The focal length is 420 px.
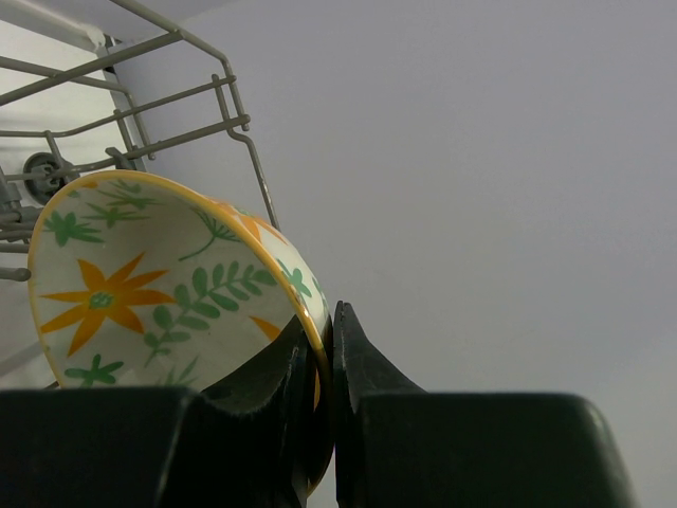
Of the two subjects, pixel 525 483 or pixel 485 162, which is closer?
pixel 525 483

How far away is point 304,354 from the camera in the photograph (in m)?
0.097

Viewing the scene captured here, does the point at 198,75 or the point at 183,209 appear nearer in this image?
the point at 183,209

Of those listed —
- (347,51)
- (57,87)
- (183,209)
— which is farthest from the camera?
(347,51)

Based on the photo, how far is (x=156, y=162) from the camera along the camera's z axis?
47.7 centimetres

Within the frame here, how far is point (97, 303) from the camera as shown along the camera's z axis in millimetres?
161

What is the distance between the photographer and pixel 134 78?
0.459 metres

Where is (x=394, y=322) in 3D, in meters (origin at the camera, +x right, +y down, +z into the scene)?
(0.061, 0.075, 0.481)

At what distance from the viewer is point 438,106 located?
1.393 feet

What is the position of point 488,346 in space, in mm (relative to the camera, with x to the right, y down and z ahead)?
(167, 101, 471)

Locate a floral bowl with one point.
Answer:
[148,286]

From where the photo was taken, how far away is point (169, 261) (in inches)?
6.50

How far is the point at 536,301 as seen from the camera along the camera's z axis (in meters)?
0.452

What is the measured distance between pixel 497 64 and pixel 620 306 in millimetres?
282

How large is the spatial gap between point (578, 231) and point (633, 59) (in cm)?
16.7

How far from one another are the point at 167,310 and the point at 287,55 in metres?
0.349

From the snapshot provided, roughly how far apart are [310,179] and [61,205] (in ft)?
1.121

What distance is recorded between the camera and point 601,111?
1.323 feet
